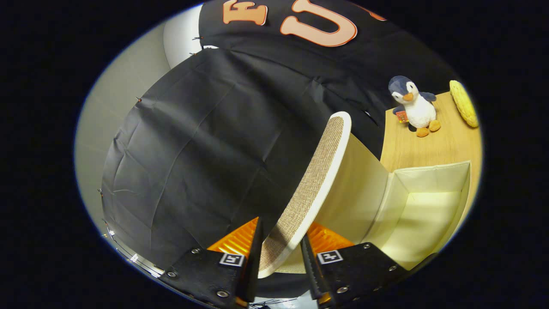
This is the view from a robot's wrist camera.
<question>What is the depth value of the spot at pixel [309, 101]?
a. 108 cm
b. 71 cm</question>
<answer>b. 71 cm</answer>
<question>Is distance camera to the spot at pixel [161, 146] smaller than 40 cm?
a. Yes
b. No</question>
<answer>b. No</answer>
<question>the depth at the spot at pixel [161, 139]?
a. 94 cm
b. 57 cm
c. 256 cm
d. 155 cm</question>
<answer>b. 57 cm</answer>
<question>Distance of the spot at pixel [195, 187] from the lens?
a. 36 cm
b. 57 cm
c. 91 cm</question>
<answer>b. 57 cm</answer>
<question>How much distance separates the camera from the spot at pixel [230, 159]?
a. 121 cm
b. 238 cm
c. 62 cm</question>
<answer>c. 62 cm</answer>
